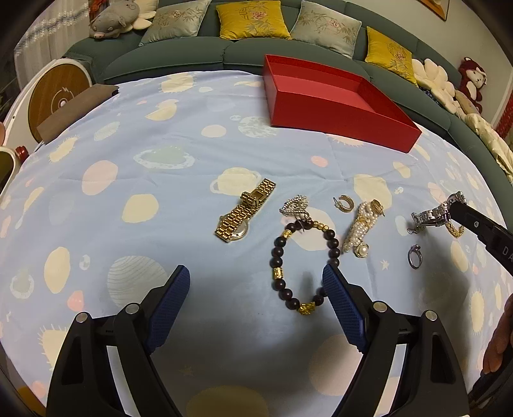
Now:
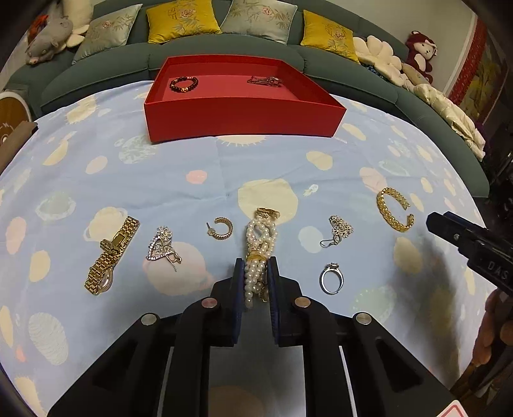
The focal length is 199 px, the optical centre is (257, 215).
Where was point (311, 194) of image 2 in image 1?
[399, 193]
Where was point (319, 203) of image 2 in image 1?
[405, 201]
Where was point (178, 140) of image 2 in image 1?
[295, 129]
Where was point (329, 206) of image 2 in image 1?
[410, 205]
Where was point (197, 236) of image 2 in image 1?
[327, 205]
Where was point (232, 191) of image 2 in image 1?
[349, 178]
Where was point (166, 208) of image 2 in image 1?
[299, 179]
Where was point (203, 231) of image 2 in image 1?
[330, 203]
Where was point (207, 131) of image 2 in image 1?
[320, 127]
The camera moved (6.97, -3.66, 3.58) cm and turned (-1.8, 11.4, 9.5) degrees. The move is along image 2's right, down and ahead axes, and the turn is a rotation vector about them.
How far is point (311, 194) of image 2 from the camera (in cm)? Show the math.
In image 1: (399, 193)
Lens distortion: too large to triangulate
Estimated depth ≈ 18.5 cm
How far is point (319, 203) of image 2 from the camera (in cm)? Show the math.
In image 1: (405, 201)
Lens distortion: too large to triangulate
Estimated depth ≈ 18.1 cm
